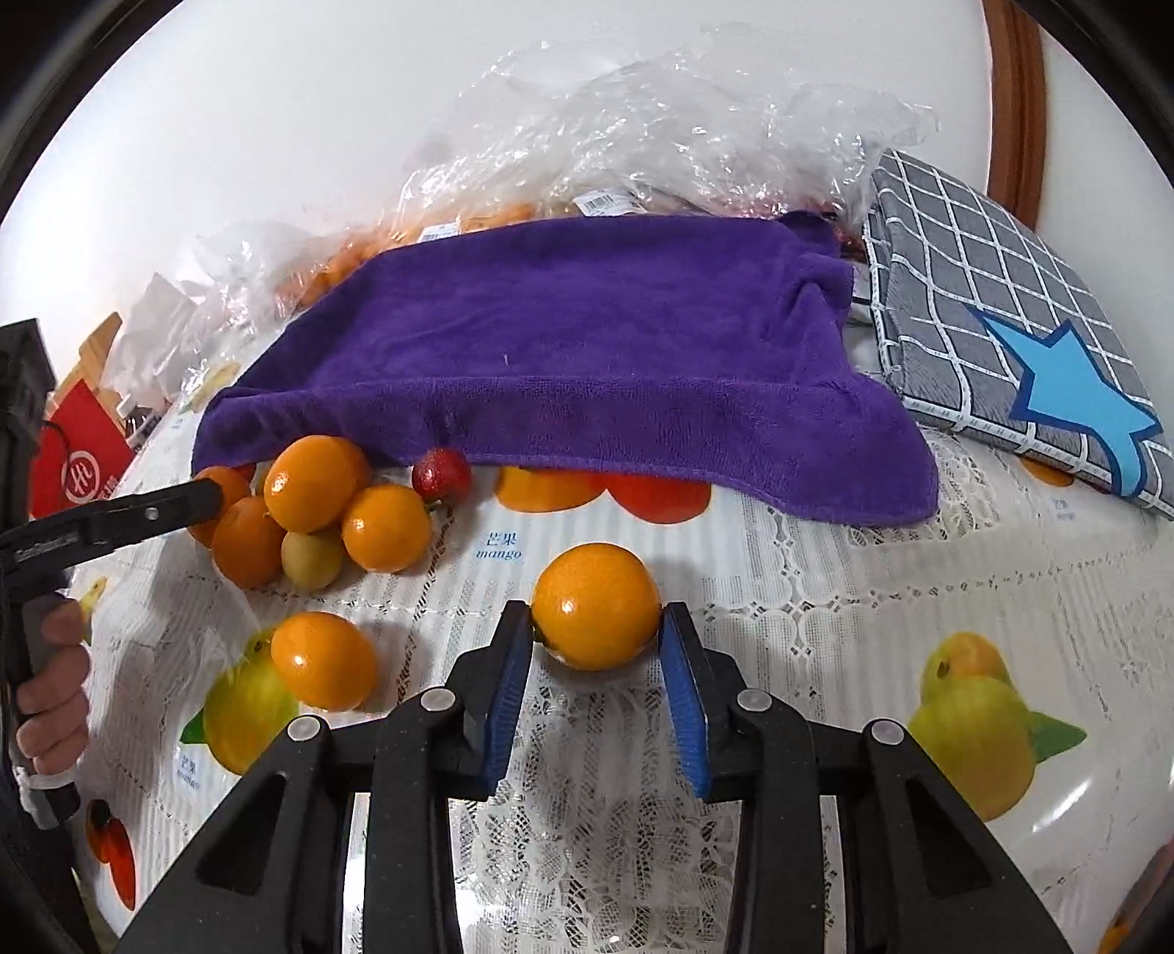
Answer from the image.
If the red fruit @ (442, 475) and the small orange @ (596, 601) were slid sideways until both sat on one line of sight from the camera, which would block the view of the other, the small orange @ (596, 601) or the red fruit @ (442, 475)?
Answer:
the small orange
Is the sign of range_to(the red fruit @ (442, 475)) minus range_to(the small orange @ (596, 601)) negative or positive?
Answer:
positive
